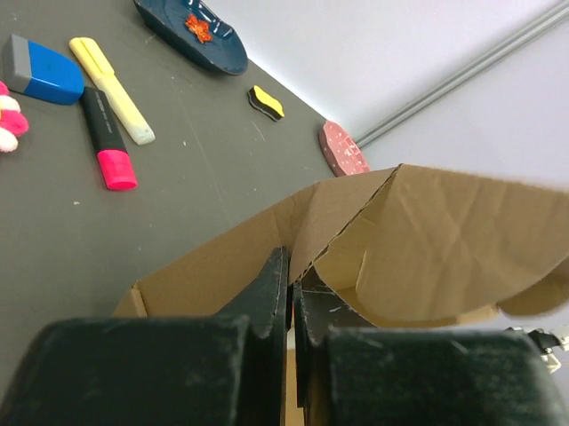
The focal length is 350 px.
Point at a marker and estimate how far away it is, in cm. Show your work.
Location: (85, 49)
Endpoints: (77, 37), (149, 142)
Apparent size = sqrt((149 - 77)**2 + (142 - 37)**2) = 127 px
Real size ~ 11.9 cm
Depth = focal length * real size / apparent size = 350 * 11.9 / 127 = 32.8 cm
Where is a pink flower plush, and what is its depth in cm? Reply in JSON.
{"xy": [14, 126], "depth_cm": 24.0}
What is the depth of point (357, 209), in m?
0.11
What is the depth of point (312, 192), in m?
0.14
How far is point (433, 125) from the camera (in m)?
0.90
